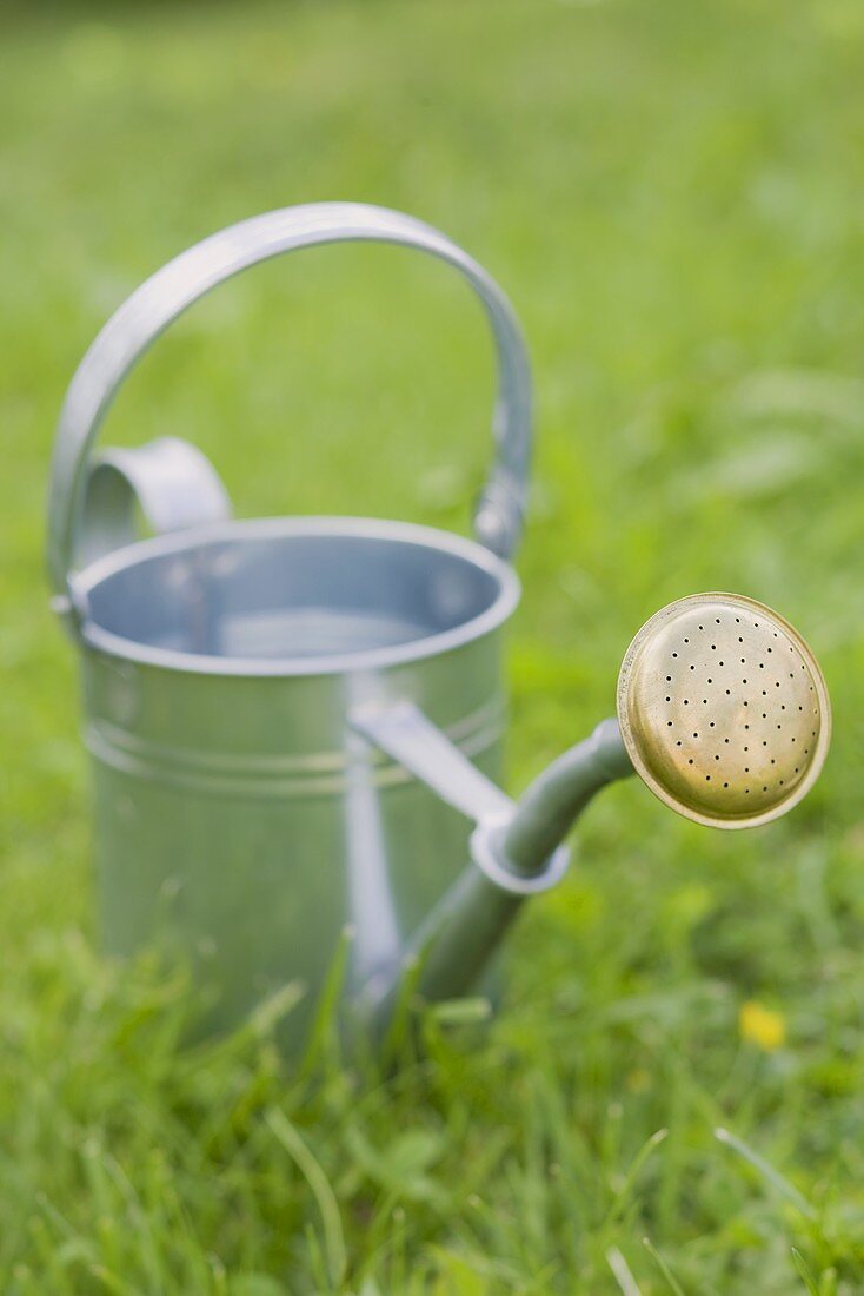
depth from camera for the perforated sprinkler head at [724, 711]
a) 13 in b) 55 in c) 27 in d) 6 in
c) 27 in
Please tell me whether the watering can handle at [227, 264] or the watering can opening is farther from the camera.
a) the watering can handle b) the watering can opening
b) the watering can opening
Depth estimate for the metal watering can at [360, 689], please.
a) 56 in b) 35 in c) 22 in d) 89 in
b) 35 in
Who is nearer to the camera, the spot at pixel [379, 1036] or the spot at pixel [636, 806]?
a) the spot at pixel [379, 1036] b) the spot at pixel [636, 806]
a) the spot at pixel [379, 1036]
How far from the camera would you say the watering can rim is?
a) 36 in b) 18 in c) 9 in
a) 36 in
